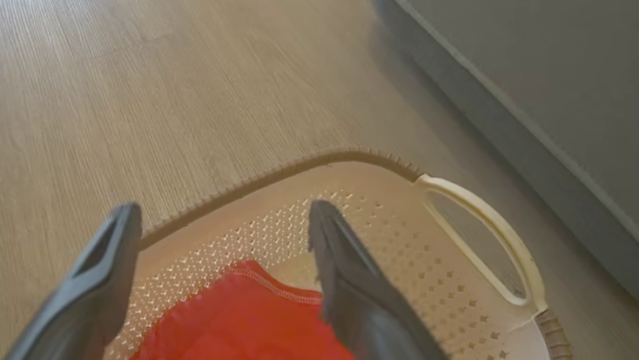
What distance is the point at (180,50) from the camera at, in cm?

56.8 centimetres

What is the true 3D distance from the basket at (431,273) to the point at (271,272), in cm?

14.2 centimetres

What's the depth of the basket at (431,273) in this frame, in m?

0.369 metres

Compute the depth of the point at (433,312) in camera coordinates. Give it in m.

0.382 metres

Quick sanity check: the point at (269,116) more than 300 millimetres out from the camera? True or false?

True

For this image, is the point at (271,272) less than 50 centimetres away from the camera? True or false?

True

